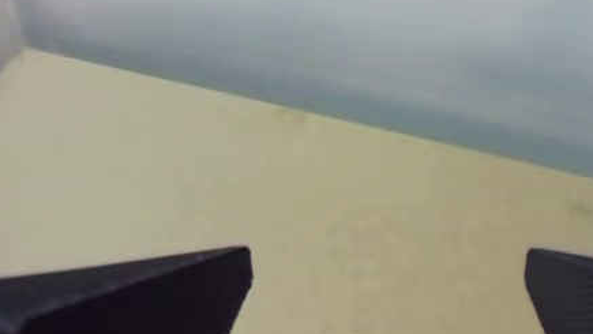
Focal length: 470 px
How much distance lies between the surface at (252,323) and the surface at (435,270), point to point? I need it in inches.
Approx. 6.0 inches.
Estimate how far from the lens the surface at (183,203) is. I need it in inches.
Approx. 17.7 inches.
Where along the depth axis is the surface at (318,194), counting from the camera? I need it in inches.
Approx. 16.9 inches.
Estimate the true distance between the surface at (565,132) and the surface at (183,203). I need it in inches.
Approx. 17.4 inches.
